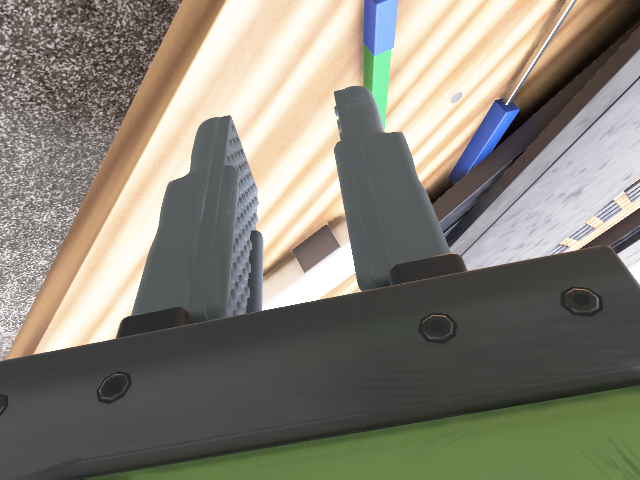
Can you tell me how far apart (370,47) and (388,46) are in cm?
1.5

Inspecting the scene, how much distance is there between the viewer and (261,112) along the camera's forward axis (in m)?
0.430

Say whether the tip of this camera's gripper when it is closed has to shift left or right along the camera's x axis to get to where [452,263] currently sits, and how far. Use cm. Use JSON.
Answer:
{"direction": "right", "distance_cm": 3.0}

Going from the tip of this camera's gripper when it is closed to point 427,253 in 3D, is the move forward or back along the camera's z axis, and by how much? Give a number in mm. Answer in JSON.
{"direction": "back", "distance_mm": 65}

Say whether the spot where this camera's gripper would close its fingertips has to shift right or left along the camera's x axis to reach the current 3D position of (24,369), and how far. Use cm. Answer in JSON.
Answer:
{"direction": "left", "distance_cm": 3.4}

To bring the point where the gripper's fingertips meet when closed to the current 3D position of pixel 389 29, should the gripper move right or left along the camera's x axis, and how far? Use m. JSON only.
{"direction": "right", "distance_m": 0.064}

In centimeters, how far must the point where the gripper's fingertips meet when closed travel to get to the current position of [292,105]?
30.5

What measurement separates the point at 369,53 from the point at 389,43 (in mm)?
20

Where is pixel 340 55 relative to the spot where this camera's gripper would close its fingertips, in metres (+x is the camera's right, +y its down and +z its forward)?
(0.026, -0.128, 0.270)

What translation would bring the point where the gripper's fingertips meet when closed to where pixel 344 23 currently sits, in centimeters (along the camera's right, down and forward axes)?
(2.8, -14.4, 24.4)

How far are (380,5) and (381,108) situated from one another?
117 mm

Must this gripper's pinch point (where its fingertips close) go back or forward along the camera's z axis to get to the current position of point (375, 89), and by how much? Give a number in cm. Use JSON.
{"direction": "forward", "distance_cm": 29.8}

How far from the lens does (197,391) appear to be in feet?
0.205

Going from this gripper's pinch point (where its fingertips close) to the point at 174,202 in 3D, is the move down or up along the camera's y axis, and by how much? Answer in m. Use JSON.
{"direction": "down", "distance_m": 0.021}

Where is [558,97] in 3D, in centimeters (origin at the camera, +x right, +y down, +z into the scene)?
(29.2, -17.4, 60.2)

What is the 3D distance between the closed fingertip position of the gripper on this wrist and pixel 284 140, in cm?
33.2

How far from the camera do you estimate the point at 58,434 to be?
6.2 cm

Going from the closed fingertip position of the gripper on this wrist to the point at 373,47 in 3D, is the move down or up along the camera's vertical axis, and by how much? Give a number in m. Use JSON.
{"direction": "up", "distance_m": 0.129}

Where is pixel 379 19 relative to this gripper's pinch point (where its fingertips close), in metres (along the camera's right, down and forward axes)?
(0.054, -0.141, 0.231)

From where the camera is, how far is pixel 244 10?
1.126 ft
